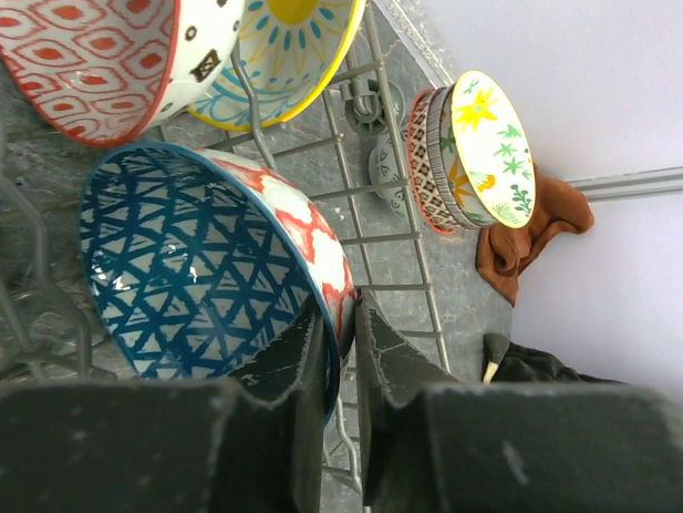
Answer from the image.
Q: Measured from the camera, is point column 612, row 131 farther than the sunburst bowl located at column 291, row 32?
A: yes
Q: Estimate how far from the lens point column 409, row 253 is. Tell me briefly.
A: About 42.0 centimetres from the camera.
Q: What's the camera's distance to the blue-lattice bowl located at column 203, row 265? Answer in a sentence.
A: I'd estimate 19.2 centimetres.
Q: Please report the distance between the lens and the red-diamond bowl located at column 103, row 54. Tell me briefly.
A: Around 17.1 centimetres.
